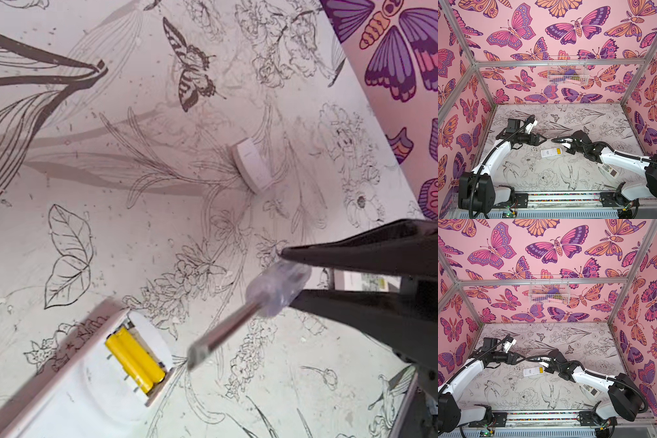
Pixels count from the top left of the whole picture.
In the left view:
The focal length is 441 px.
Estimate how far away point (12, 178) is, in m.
0.278
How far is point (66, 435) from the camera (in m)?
0.242
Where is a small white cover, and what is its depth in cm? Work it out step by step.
Pixel: (252, 162)
Endpoints: (240, 141), (263, 189)
Size in the image = √((263 - 240)² + (189 - 141)²) = 53 px
Real size ≈ 5.0 cm
Distance = focal length · real size / size in the image = 441 · 5.0 / 53 = 41.6 cm
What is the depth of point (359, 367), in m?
0.471
